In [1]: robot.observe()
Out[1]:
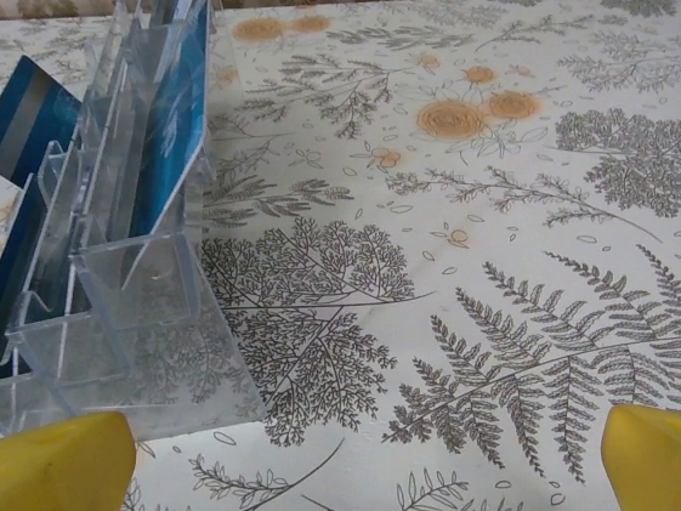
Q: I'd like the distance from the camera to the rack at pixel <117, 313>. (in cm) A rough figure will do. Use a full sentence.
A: The distance from the camera to the rack at pixel <117, 313> is 12 centimetres.
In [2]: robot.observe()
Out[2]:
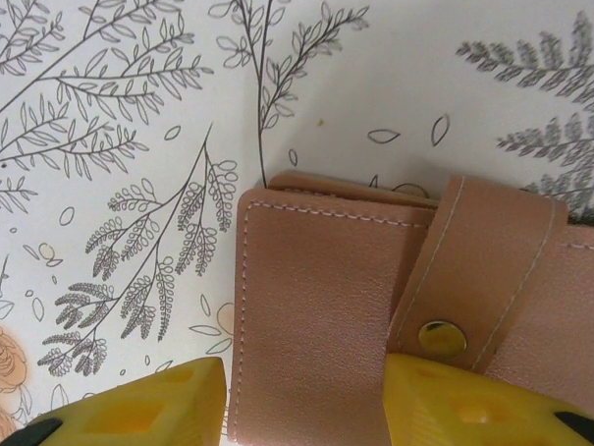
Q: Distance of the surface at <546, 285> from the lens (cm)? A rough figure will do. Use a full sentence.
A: Along the camera's viewing axis, the surface at <546, 285> is 8 centimetres out.
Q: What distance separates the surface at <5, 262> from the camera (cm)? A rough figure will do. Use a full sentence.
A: Relative to the camera, the surface at <5, 262> sits at a depth of 13 centimetres.
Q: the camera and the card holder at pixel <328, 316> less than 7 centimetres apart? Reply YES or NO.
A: NO
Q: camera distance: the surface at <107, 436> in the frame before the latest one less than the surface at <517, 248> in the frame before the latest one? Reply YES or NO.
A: YES
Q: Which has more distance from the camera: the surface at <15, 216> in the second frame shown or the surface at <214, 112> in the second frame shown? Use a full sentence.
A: Given the surface at <214, 112> in the second frame shown and the surface at <15, 216> in the second frame shown, the farther one from the lens is the surface at <15, 216> in the second frame shown.
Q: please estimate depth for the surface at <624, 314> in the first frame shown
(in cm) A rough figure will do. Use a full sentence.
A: From the lens, the surface at <624, 314> in the first frame shown is about 19 centimetres away.
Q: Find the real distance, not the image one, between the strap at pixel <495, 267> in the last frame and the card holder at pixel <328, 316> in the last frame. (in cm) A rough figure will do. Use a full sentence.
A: Going straight from the strap at pixel <495, 267> in the last frame to the card holder at pixel <328, 316> in the last frame covers 4 centimetres.
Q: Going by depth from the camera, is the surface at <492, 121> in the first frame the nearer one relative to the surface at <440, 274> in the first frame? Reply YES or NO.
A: NO
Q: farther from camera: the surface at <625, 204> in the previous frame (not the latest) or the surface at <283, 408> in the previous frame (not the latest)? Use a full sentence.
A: Seen from the camera, of the surface at <625, 204> in the previous frame (not the latest) and the surface at <283, 408> in the previous frame (not the latest) the further one is the surface at <625, 204> in the previous frame (not the latest).
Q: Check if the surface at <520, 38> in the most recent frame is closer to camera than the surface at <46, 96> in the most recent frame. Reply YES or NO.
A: YES
